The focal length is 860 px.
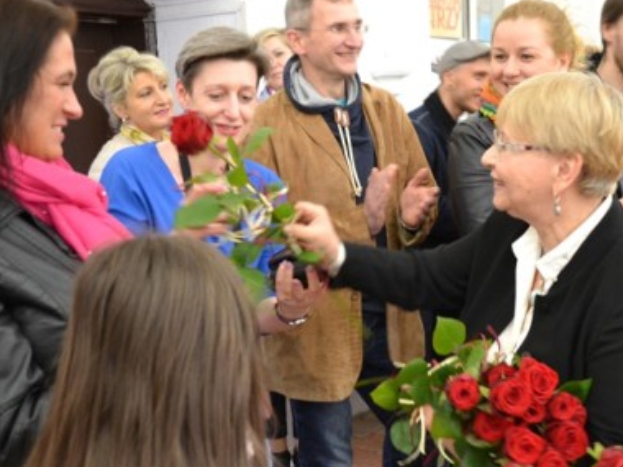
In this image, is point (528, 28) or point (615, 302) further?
point (528, 28)

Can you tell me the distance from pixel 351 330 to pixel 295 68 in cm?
93

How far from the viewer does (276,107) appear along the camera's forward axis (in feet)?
9.68

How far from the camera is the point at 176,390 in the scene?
3.94 feet

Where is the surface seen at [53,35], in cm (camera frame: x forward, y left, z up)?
(165, 48, 37)

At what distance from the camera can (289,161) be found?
113 inches

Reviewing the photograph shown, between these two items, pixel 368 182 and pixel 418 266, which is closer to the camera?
pixel 418 266

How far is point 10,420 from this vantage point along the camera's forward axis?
4.90 ft

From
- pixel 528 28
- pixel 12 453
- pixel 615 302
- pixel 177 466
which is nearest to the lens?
pixel 177 466

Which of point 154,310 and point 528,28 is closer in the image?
point 154,310

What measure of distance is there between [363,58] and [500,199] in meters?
4.03

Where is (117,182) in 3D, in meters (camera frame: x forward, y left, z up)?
(2.47, 0.54, 0.14)

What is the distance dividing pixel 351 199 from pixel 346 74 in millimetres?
433

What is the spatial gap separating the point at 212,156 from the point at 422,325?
1042mm

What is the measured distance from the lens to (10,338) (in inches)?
59.6

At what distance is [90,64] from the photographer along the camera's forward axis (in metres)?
5.41

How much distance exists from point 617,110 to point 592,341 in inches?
21.0

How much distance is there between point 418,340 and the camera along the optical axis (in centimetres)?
300

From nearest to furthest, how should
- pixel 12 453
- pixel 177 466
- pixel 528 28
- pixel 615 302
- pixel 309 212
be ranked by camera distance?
pixel 177 466 → pixel 12 453 → pixel 615 302 → pixel 309 212 → pixel 528 28

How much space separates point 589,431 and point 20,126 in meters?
1.28

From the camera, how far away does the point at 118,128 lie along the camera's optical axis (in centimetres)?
459

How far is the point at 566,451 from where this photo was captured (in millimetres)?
1644

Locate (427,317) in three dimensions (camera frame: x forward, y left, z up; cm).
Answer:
(329, -44, -32)
